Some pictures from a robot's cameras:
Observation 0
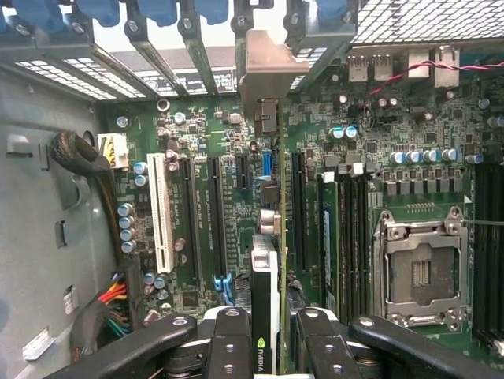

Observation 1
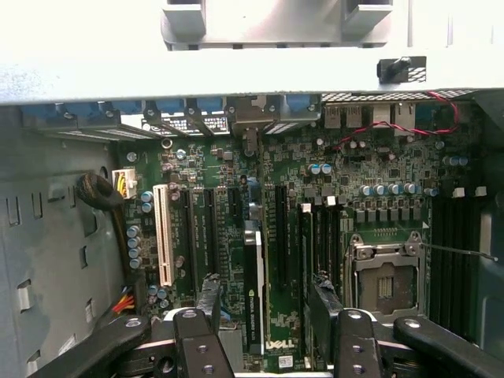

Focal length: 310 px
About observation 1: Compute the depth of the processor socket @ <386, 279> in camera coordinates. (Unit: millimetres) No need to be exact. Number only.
285
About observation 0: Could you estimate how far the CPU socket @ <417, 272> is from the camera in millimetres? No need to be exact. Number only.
243
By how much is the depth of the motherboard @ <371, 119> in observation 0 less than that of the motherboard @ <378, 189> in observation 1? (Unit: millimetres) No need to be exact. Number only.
40
